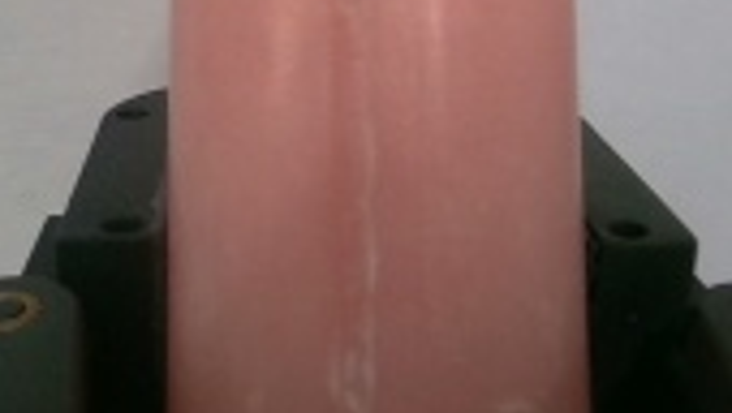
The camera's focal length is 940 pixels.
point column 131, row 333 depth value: 3.1 inches
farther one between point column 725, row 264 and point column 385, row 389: point column 725, row 264
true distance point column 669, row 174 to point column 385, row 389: 3.4 inches
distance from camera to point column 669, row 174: 5.5 inches
